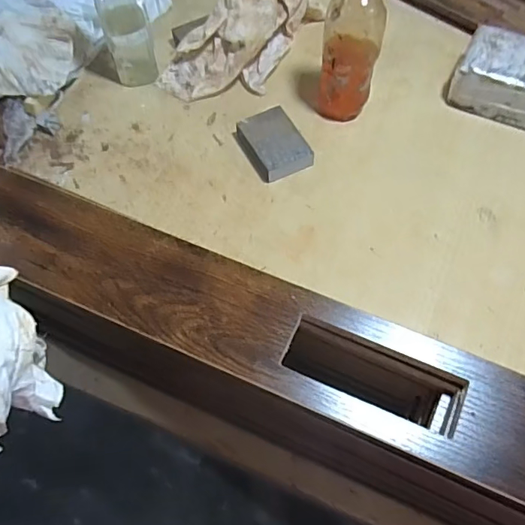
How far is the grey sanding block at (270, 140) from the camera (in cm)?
65.8
